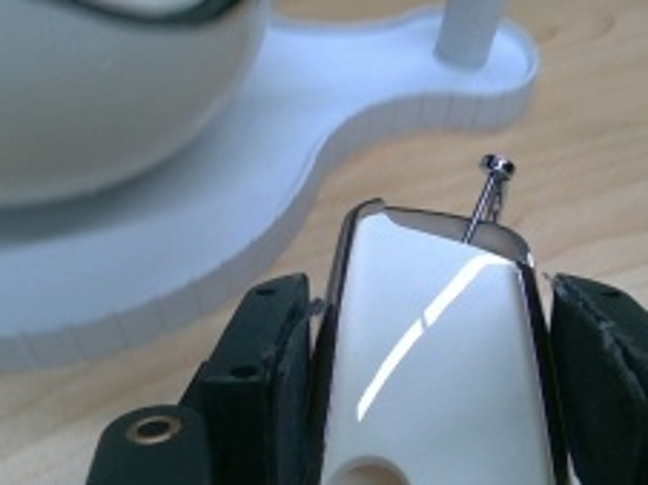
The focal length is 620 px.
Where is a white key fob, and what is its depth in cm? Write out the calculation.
Location: (437, 420)
Endpoints: (313, 383), (554, 383)
Span in pixels = 554 - 313 = 241 px
Physical span ≈ 3.6 cm
Depth = focal length · physical span / span in pixels = 620 · 3.6 / 241 = 9.3 cm
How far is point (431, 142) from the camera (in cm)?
22.0
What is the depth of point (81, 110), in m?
0.123
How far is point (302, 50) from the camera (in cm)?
22.5
